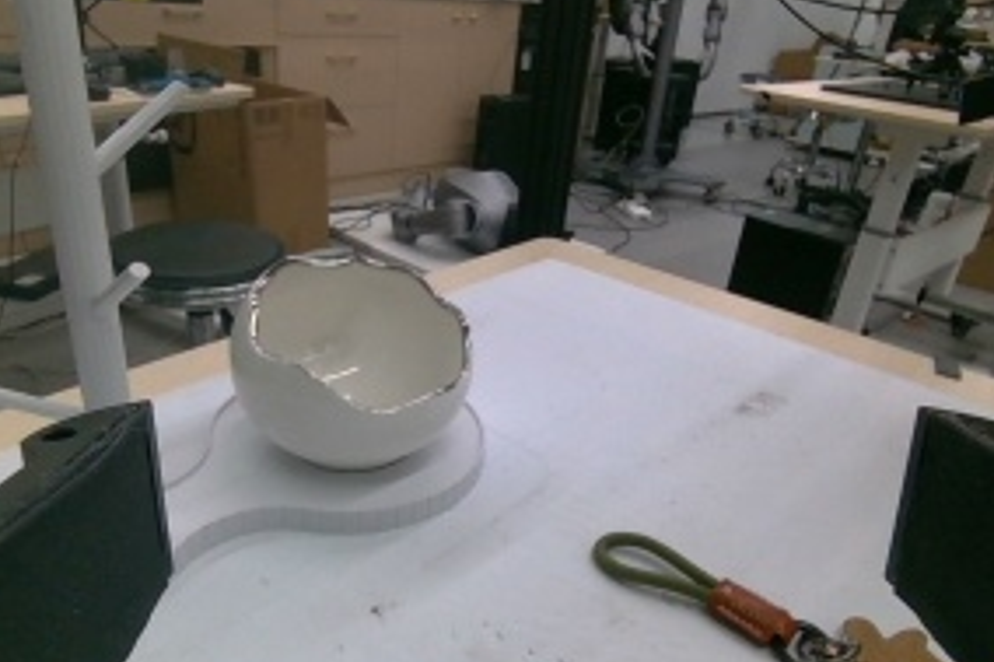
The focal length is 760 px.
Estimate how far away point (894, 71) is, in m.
2.378
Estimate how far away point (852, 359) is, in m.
0.670
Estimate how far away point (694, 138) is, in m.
4.503
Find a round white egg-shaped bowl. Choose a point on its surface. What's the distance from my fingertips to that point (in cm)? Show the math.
Where the fingertips would meet: pixel (516, 442), depth: about 11.4 cm
Round white egg-shaped bowl: pixel (351, 345), depth: about 47.4 cm
Forward = object depth - fingertip depth = 47.4 - 11.4 = 36.0 cm
Right of the fingertips: about -7.2 cm
Down from the fingertips: about -3.7 cm
Distance = sqrt(forward^2 + right^2 + down^2) = sqrt(36.0^2 + (-7.2)^2 + (-3.7)^2) = 36.9 cm
